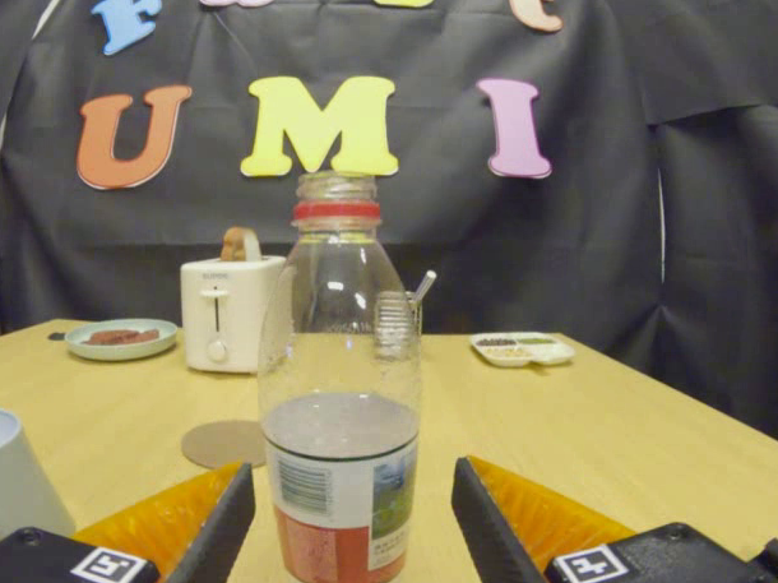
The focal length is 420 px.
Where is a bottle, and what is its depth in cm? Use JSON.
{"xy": [342, 331], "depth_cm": 13.7}
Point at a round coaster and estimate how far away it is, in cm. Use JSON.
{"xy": [222, 442], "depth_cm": 34.3}
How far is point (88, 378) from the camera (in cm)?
45.9
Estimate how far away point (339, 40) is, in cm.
83.0
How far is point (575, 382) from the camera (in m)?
0.467
